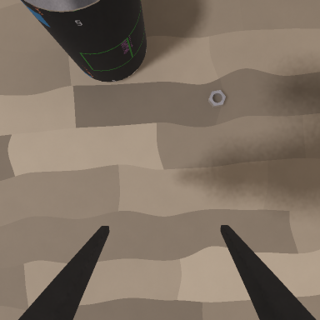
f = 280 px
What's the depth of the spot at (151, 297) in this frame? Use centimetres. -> about 24 cm
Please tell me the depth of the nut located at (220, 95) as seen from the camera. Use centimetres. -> about 24 cm
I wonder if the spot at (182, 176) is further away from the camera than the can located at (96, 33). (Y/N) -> Y
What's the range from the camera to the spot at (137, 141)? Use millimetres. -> about 247 mm
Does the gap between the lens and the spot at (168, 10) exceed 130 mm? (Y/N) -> Y
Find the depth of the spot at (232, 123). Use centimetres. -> about 25 cm
